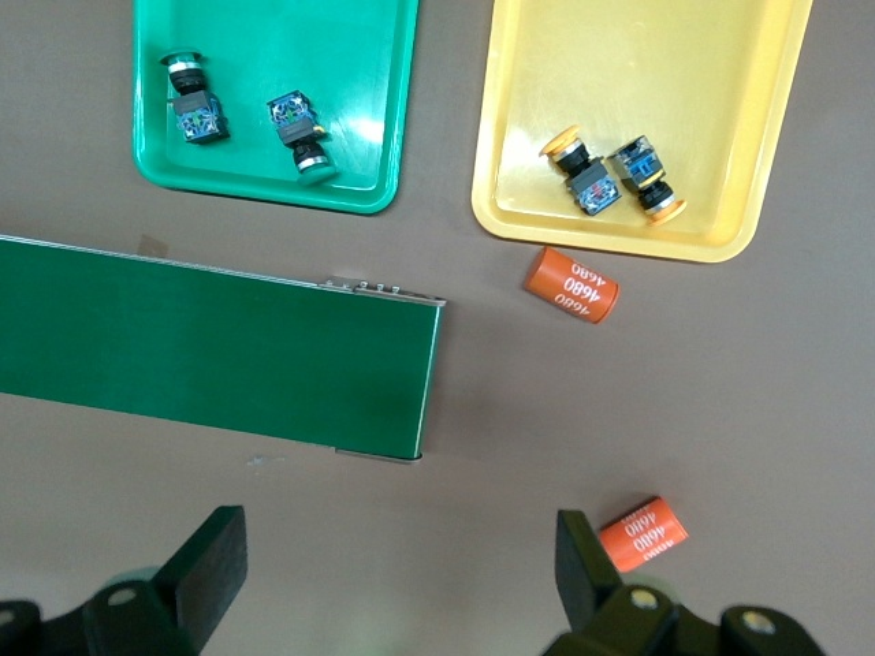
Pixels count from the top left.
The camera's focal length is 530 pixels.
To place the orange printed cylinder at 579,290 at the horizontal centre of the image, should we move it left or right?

Left

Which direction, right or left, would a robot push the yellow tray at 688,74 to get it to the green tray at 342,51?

Left

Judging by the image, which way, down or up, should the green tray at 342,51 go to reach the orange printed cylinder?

Down

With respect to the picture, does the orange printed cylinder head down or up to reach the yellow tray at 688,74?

Up

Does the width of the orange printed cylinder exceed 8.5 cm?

No

